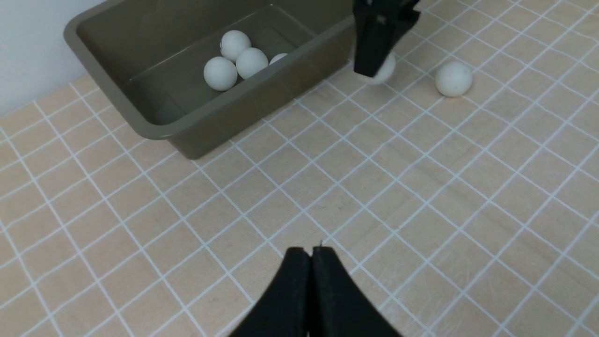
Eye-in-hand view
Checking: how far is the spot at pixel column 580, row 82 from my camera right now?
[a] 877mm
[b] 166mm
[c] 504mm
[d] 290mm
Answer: [c] 504mm
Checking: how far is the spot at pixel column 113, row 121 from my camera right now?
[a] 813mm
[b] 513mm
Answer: [b] 513mm
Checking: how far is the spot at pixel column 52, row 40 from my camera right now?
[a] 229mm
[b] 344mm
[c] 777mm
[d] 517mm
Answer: [d] 517mm
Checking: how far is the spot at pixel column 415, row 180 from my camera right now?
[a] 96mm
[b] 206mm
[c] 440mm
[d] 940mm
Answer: [c] 440mm
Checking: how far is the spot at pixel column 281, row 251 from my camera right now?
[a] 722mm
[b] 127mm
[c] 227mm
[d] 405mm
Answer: [d] 405mm
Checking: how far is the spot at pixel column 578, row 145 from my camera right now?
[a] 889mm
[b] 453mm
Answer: [b] 453mm
